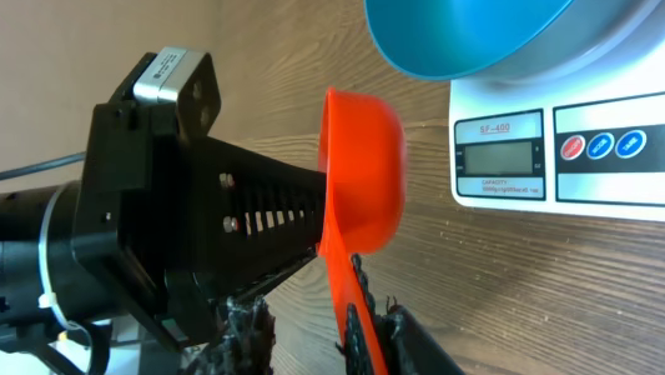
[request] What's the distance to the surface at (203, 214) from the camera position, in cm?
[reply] 14.7 centimetres
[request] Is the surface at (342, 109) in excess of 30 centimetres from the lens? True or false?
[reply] false
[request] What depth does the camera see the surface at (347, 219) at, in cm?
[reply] 13.6 centimetres
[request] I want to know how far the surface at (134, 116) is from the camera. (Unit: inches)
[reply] 5.6 inches
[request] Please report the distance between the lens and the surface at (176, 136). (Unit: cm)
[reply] 14.7 centimetres
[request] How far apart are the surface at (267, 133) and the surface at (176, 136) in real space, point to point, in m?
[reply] 0.484 metres
